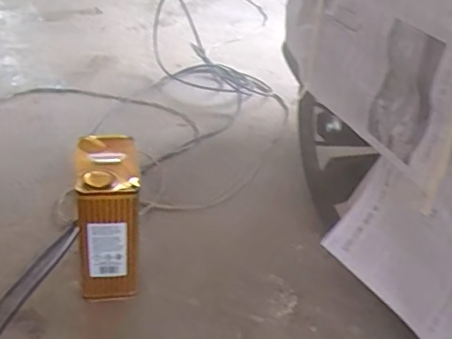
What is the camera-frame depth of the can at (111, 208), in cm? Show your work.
Opposite edges: (107, 135), (107, 298)
Real size across the view: about 28.6 cm
Apparent size = 298 - 135 = 163 px
Focal length: about 530 px
Distance from the camera = focal length * real size / apparent size = 530 * 28.6 / 163 = 93.0 cm
